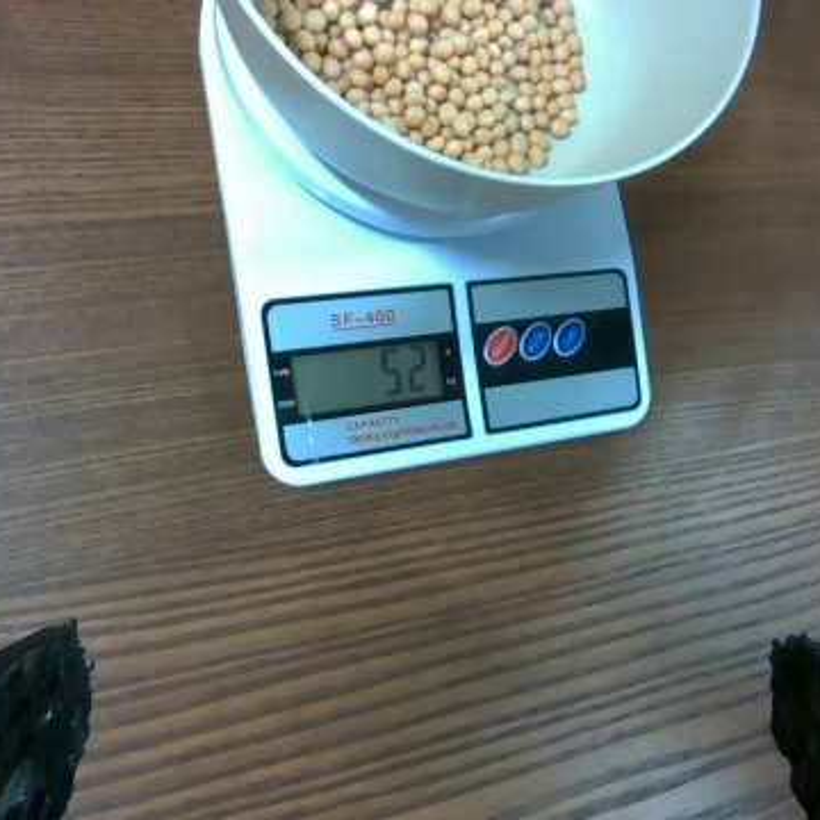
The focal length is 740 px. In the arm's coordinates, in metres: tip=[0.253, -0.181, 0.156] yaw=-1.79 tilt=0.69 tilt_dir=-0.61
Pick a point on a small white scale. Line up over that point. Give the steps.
Small white scale: at (443, 331)
Going straight down, the gripper lands at: (295, 590)
Gap right in the image ≈ 0.046 m
Gap up in the image ≈ 0.090 m
Image right, in the arm's axes = (cos(yaw), sin(yaw)) = (cos(-1.79), sin(-1.79)) = (-0.217, -0.976)
Image up, in the arm's axes = (-sin(yaw), cos(yaw)) = (0.976, -0.217)
Move = gap right * image right + gap up * image up = 0.046 * (-0.217, -0.976) + 0.090 * (0.976, -0.217) = (0.078, -0.064) m
Target = tip + move = (0.253, -0.181) + (0.078, -0.064) = (0.331, -0.245) m
Length of the move = sqrt(0.078^2 + (-0.064)^2) = 0.101 m
Lined up before the move (within 0.02 m)? 0.101 >= 0.02, so no
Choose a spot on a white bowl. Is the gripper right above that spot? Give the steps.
White bowl: at (666, 46)
Going straight down, the gripper lands at: (295, 590)
Gap right in the image ≈ 0.106 m
Gap up in the image ≈ 0.180 m
Image right, in the arm's axes = (cos(yaw), sin(yaw)) = (cos(-1.79), sin(-1.79)) = (-0.217, -0.976)
Image up, in the arm's axes = (-sin(yaw), cos(yaw)) = (0.976, -0.217)
Move = gap right * image right + gap up * image up = 0.106 * (-0.217, -0.976) + 0.180 * (0.976, -0.217) = (0.153, -0.143) m
Target = tip + move = (0.253, -0.181) + (0.153, -0.143) = (0.406, -0.324) m
Length of the move = sqrt(0.153^2 + (-0.143)^2) = 0.209 m
Lined up (within 0.02 m)? 0.209 >= 0.02, so no
